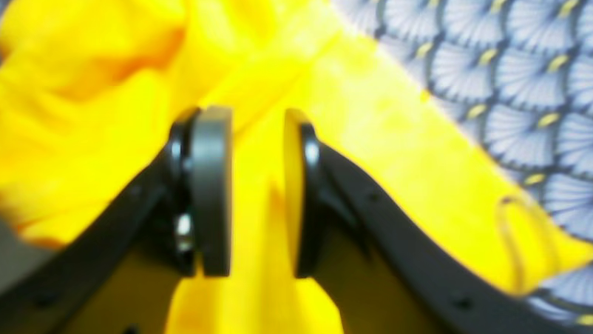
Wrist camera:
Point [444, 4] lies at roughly 20.2 centimetres from the camera.
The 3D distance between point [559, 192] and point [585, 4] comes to 8.6 centimetres.
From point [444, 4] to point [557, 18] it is 4.8 centimetres.
